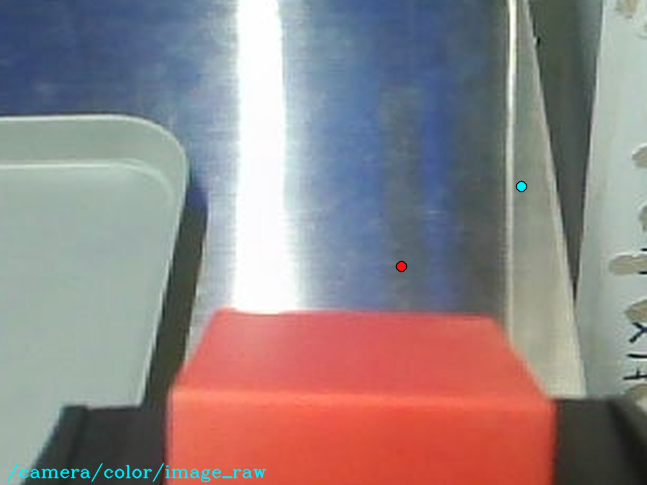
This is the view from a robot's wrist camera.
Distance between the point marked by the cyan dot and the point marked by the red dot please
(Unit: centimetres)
5.3 centimetres
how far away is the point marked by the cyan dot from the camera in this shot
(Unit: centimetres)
36.3 centimetres
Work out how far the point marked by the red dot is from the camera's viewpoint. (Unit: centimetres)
34.7 centimetres
